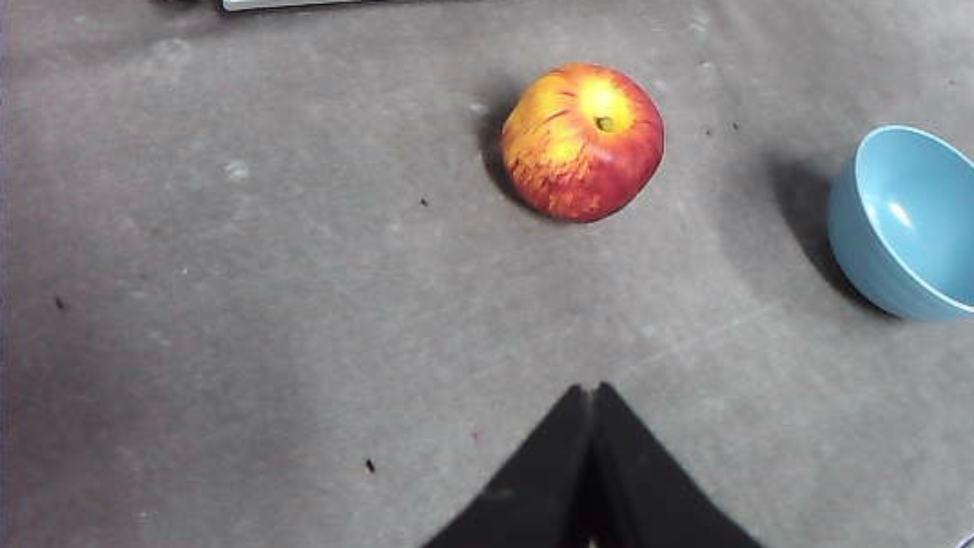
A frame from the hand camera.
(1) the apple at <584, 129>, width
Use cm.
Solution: That'd be about 7.1 centimetres.
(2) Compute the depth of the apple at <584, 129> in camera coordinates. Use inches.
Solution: Roughly 14.6 inches.
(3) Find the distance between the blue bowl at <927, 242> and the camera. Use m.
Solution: 0.517 metres, roughly.
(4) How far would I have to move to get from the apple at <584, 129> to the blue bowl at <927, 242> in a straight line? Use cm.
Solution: They're about 26.4 centimetres apart.
